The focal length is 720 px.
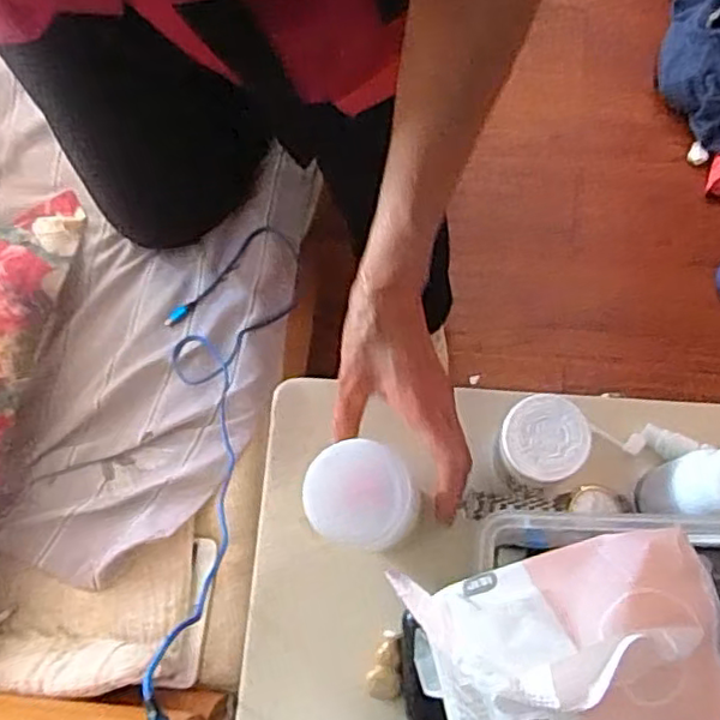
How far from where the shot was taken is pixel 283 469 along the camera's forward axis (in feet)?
1.69

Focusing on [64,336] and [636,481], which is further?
[64,336]

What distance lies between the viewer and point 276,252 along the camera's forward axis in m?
0.77

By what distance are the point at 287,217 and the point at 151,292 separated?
0.16 m

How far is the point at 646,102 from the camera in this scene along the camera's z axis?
1237mm

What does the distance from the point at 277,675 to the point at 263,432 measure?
27.3 centimetres

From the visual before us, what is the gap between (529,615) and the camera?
279mm

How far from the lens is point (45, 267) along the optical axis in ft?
2.43

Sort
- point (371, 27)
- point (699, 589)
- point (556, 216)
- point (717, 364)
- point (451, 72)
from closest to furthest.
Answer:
point (699, 589) < point (451, 72) < point (371, 27) < point (717, 364) < point (556, 216)

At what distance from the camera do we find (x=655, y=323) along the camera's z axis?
3.755ft

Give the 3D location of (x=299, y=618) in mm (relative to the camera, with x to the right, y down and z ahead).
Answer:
(-40, 177, 486)

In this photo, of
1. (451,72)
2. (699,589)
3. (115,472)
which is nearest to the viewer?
(699,589)

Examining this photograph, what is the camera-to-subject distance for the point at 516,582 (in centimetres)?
30.9

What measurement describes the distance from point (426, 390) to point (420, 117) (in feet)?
0.51

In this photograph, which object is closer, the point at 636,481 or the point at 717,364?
the point at 636,481

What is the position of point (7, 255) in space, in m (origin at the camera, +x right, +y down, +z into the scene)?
(-0.328, -0.096, 0.730)

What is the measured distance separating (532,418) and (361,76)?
26.6 cm

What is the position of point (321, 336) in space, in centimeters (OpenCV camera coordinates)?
(-4.6, -2.7, 92.2)

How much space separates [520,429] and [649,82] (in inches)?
42.54

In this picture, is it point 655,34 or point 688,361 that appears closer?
point 688,361

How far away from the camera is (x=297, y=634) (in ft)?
1.58

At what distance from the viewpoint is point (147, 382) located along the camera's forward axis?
0.72 m

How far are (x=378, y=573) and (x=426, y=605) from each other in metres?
0.18
